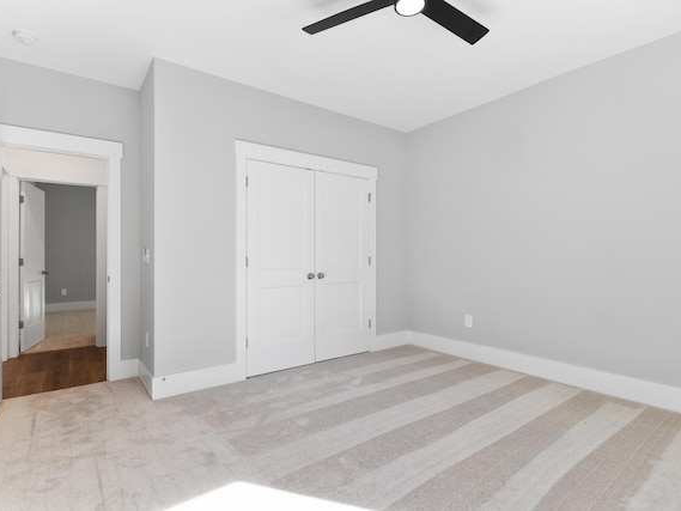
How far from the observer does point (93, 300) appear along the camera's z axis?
25.6 ft

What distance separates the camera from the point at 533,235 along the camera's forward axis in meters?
3.48

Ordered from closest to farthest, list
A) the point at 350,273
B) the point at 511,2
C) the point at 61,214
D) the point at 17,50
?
the point at 511,2
the point at 17,50
the point at 350,273
the point at 61,214

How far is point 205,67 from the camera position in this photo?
10.2ft

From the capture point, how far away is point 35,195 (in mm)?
4838

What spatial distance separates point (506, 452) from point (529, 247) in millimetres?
2001

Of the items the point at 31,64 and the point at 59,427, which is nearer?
the point at 59,427

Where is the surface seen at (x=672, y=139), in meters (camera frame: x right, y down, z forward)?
(2.37, -0.83, 2.70)

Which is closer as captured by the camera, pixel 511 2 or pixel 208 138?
pixel 511 2

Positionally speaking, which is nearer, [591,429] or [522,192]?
[591,429]

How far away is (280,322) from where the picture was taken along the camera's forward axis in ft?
12.0

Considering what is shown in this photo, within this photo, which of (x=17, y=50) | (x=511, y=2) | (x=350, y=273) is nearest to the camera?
(x=511, y=2)

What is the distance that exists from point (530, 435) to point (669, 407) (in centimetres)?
121

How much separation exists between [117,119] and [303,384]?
9.51ft

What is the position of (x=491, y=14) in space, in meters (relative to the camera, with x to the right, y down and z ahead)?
(0.99, -1.57, 2.46)

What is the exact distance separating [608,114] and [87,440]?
14.2 ft

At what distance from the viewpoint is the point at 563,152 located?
327cm

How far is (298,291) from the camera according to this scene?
3772 mm

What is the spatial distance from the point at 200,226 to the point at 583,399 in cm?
335

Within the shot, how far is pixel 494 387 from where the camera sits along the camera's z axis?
10.4 feet

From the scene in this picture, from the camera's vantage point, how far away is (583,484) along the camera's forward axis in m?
1.83

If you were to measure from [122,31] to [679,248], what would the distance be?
165 inches

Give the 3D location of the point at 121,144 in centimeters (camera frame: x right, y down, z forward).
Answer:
(-199, -101, 339)
